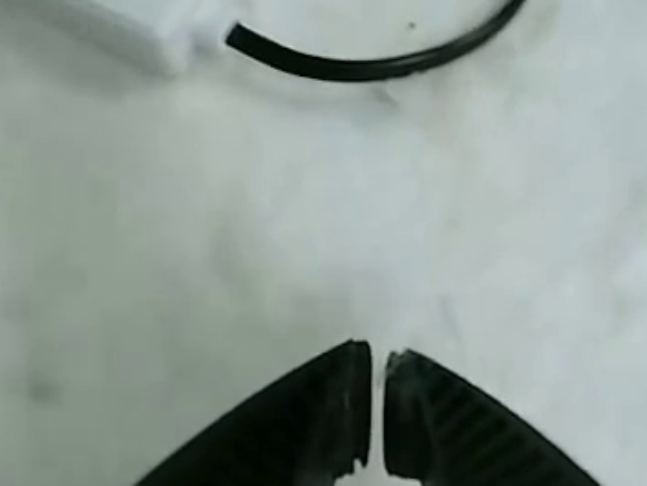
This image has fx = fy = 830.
Range to the spot at (15, 326)?
It's 17.2 cm away.
How big is the depth gap between the spot at (48, 39) and the spot at (598, 181)?
2.9 cm behind.
the depth at the spot at (132, 364)?
About 16.7 cm from the camera.
The spot at (55, 433) closer than 11 cm to the lens?
No
The spot at (26, 240) and the spot at (55, 433): distance?
That's roughly 4.2 cm.
